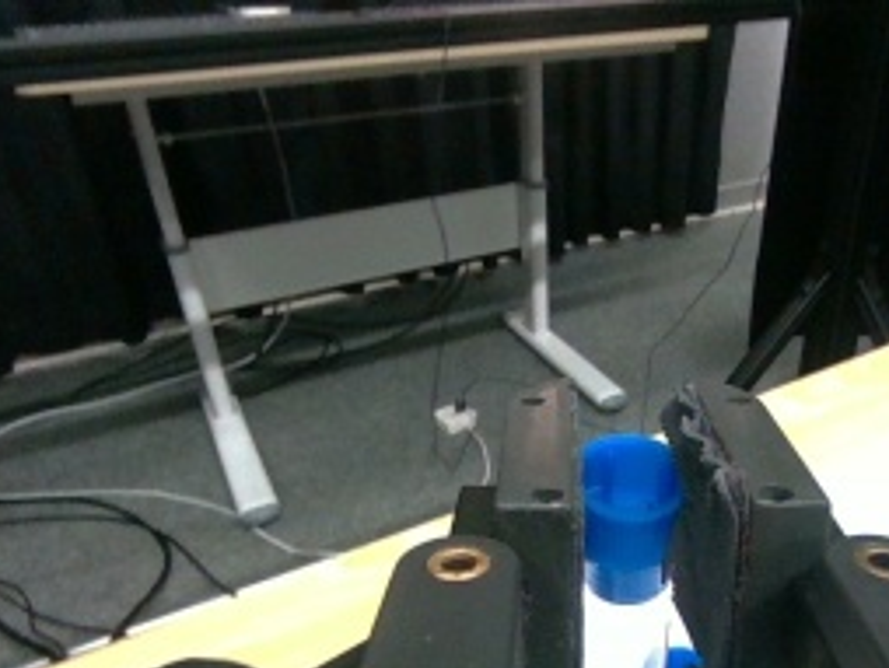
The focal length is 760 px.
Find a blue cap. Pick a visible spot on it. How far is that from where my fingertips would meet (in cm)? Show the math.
Where the fingertips would meet: at (621, 471), depth ≈ 11.4 cm
Blue cap: at (631, 480), depth ≈ 9.0 cm
Forward = object depth - fingertip depth = 9.0 - 11.4 = -2.4 cm
Right of the fingertips ≈ -0.1 cm
Down from the fingertips ≈ 0.0 cm
Distance = sqrt(forward^2 + right^2 + down^2) = sqrt((-2.4)^2 + (-0.1)^2 + 0.0^2) = 2.4 cm
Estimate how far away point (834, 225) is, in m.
1.400
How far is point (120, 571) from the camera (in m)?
1.248
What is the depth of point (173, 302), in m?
1.914
